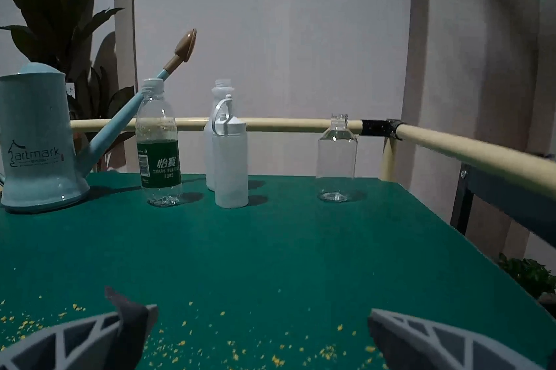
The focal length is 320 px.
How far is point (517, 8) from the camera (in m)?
1.321
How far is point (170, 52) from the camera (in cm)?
152.9
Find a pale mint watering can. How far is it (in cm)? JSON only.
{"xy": [43, 177], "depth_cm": 45.5}
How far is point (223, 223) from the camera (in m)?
0.418
